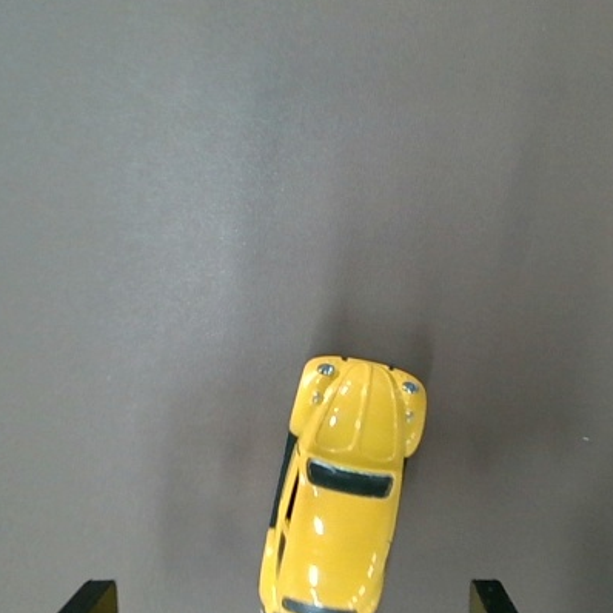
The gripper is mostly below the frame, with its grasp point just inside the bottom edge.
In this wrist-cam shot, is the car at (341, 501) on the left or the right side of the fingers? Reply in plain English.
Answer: right
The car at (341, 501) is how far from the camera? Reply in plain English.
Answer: About 20.0 centimeters.
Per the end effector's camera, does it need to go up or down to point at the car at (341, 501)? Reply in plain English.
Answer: Up, in the camera frame.
